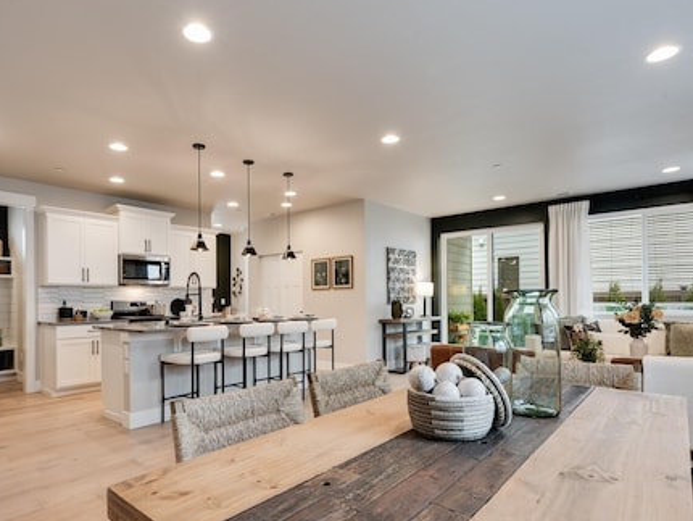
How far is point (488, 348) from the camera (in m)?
1.506
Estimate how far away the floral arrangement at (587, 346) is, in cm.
343.7
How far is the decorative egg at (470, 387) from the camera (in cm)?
125.6
